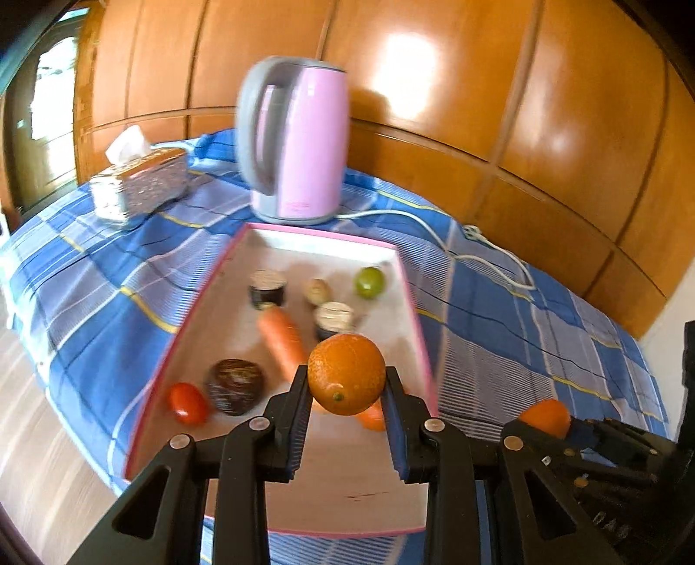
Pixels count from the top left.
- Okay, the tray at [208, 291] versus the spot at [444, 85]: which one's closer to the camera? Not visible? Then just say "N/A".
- the tray at [208, 291]
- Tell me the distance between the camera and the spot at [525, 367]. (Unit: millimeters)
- about 261 millimetres
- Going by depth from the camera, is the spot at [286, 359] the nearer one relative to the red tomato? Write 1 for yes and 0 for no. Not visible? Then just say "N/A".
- 0
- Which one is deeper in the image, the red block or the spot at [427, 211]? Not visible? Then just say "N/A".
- N/A
